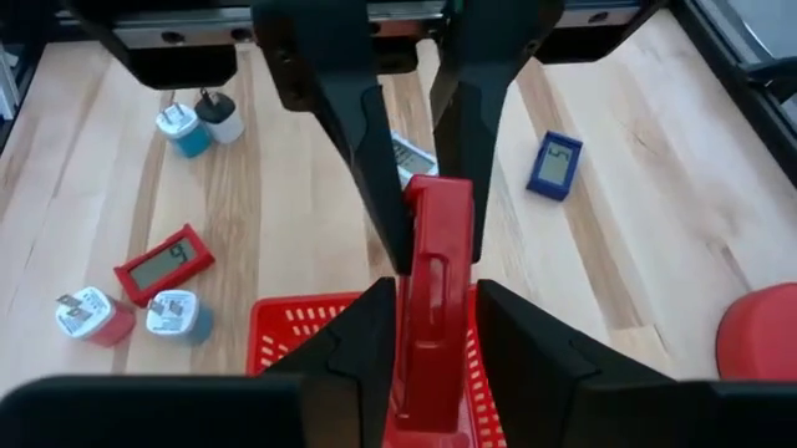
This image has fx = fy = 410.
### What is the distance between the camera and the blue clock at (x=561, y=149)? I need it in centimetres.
37.7 cm

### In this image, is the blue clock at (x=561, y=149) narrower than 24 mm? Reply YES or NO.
NO

